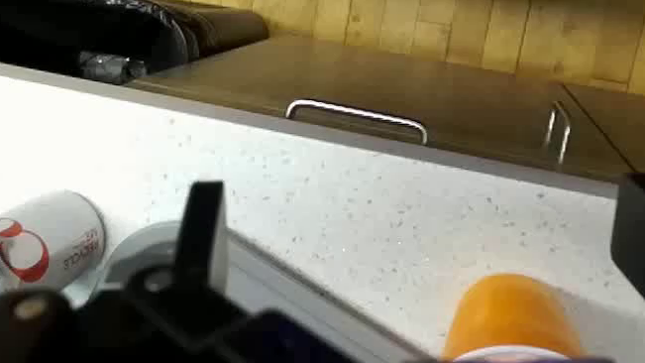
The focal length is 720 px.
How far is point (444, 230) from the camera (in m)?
0.40
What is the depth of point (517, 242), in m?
0.39
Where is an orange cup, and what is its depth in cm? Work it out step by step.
Pixel: (509, 327)
Edge pixels: (454, 317), (566, 317)
Apparent span = 566 − 454 = 112 px
Actual span ≈ 5.3 cm
Distance from the camera = focal length × actual span ÷ apparent span = 720 × 5.3 ÷ 112 = 34.1 cm
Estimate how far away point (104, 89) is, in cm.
45.3
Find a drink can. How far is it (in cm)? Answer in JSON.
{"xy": [38, 245], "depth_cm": 38.8}
